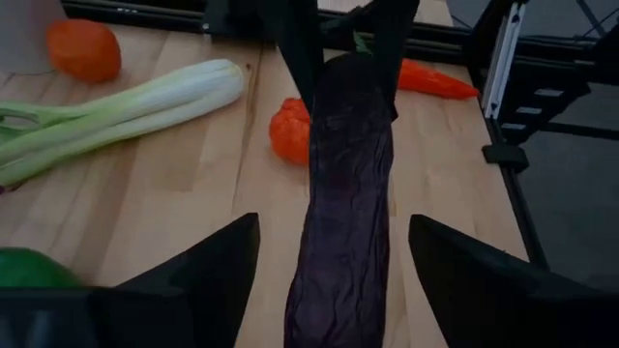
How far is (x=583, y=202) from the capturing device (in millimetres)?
1472

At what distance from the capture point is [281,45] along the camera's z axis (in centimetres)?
13.4

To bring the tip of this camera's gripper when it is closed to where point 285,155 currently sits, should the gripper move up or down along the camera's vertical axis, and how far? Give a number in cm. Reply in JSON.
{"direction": "up", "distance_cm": 4.4}

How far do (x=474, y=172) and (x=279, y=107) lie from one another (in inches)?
10.58

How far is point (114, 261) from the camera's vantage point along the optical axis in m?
0.298

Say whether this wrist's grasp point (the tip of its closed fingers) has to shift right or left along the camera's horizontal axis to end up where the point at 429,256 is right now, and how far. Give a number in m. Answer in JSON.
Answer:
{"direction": "right", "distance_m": 0.025}

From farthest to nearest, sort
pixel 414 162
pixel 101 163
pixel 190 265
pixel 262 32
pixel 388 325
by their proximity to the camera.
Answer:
pixel 262 32 → pixel 414 162 → pixel 101 163 → pixel 388 325 → pixel 190 265

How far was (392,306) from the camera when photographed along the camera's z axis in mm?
307

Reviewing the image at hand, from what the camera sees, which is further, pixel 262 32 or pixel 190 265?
pixel 262 32

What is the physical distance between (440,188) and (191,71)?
33.3cm

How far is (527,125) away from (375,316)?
683mm

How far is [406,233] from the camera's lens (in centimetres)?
34.8

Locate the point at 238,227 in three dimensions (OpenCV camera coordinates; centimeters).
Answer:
(-2.1, 1.5, 9.1)

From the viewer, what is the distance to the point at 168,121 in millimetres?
368

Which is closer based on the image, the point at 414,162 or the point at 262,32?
the point at 414,162

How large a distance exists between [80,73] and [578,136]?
219.4cm

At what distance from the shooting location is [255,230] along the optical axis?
100 mm

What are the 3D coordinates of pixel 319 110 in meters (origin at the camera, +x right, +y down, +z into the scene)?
(0.003, -0.025, 0.120)

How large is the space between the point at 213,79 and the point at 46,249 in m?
0.242

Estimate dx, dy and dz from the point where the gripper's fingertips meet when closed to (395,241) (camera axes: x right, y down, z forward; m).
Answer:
(0.081, 0.051, 0.234)

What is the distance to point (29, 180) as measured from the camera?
0.328 metres

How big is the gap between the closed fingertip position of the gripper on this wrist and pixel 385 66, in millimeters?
68

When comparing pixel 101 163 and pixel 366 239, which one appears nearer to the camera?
pixel 366 239

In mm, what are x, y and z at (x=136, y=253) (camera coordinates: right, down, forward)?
(-171, 75, 304)

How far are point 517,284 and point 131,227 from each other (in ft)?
1.117

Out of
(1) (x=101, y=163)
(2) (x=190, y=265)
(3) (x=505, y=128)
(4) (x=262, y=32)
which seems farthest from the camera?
(3) (x=505, y=128)

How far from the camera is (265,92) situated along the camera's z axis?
16.98 inches
